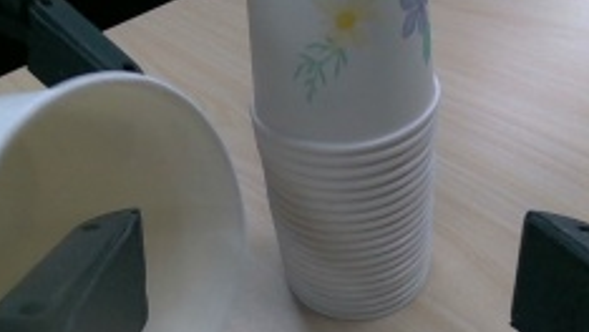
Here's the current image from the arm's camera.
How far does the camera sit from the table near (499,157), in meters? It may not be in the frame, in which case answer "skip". It's about 0.325 metres away.
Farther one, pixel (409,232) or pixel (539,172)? It would be pixel (539,172).
